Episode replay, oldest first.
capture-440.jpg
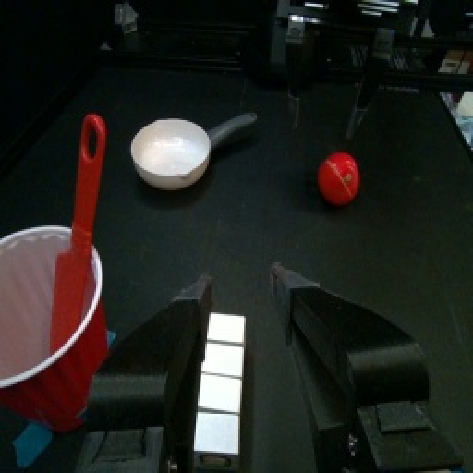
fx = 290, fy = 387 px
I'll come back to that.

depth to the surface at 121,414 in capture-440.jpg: 6.9 centimetres
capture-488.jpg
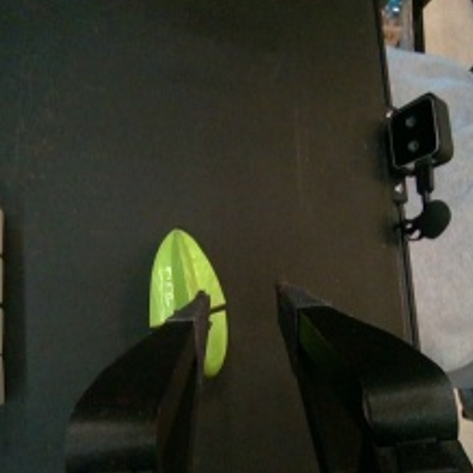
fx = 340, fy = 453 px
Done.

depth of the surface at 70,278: 23.5 centimetres
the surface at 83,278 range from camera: 23.8 centimetres
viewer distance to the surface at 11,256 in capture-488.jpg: 22.5 centimetres
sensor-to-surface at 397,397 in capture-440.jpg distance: 7.1 centimetres
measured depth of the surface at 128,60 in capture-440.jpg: 72.0 centimetres
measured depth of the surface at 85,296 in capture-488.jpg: 23.6 centimetres
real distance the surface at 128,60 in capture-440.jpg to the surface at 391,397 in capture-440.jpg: 80.8 centimetres
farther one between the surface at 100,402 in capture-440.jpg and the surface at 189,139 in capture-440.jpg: The surface at 189,139 in capture-440.jpg
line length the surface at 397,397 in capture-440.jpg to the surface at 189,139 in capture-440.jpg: 47.6 centimetres
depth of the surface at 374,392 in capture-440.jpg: 7.1 centimetres
